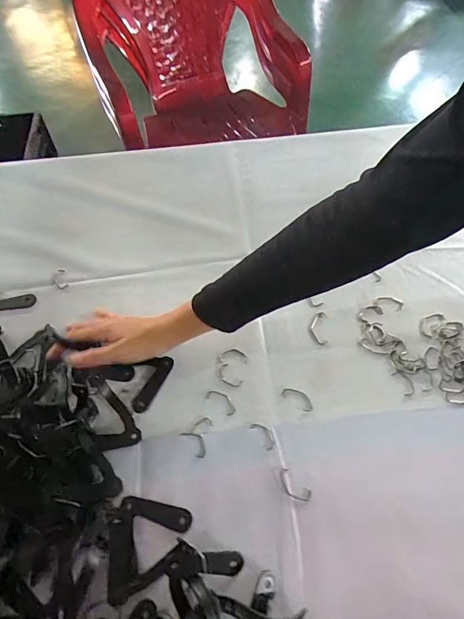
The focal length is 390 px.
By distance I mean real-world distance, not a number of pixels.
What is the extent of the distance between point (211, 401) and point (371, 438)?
0.184 metres

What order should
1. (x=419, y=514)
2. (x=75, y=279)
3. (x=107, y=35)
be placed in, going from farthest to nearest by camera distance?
(x=107, y=35) > (x=75, y=279) > (x=419, y=514)

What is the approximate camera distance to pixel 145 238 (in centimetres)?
59.5

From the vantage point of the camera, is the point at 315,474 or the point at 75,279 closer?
the point at 315,474

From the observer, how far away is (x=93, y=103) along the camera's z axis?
1899mm

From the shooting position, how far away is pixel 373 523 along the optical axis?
389 millimetres

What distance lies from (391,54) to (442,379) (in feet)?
7.876

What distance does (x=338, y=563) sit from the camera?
0.370 m

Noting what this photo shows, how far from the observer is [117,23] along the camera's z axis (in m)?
1.123

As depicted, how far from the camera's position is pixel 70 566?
36.4cm

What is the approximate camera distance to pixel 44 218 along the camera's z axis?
649mm

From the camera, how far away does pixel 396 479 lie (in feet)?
1.351

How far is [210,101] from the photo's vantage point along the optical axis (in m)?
1.062

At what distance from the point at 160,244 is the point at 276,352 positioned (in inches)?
9.62

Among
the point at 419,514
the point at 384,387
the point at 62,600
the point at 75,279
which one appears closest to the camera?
the point at 62,600

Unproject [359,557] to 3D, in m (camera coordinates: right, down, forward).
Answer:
(0.123, 0.237, 0.373)

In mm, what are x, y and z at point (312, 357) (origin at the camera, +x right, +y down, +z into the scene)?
(100, 59, 484)

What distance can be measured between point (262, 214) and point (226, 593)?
49.0cm

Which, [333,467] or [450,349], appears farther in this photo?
[450,349]

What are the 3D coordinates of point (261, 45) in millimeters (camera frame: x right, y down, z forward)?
(84, -743, 1099)

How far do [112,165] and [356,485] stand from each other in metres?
0.628

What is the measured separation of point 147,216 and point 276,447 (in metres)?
0.407

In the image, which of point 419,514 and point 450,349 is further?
point 450,349
